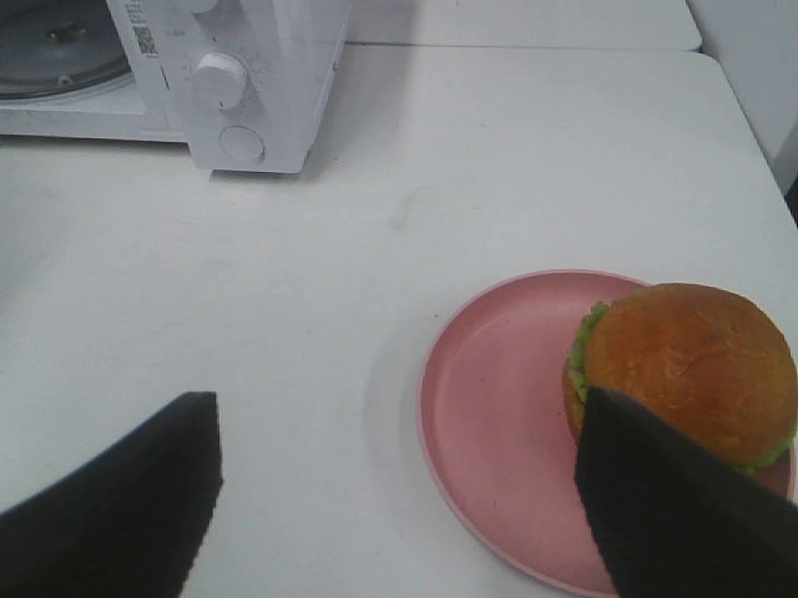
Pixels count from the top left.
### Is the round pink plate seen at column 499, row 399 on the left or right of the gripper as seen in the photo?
right

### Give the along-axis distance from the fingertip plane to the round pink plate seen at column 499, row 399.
23.6 cm

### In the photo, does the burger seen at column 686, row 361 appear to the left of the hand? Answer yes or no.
no

